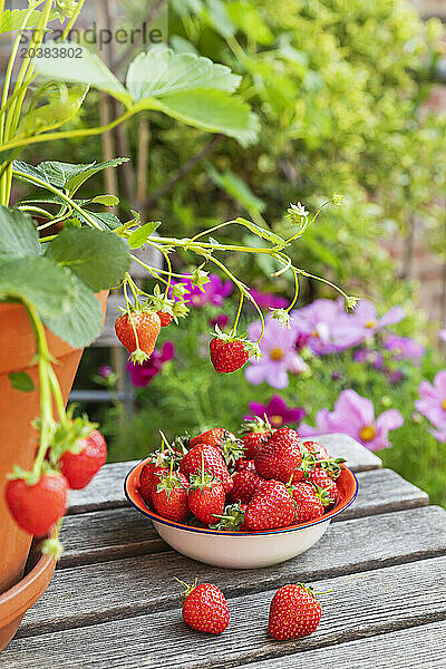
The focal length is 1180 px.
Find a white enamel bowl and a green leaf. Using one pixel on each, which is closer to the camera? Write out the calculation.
White enamel bowl: pixel (242, 541), depth: about 85.8 cm
Green leaf: pixel (176, 75), depth: about 69.0 cm
Depths: 69.0 < 85.8
Answer: green leaf
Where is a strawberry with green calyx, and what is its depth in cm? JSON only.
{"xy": [37, 498], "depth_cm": 64.2}
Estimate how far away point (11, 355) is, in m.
0.702
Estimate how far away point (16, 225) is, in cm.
69.2
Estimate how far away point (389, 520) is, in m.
0.966
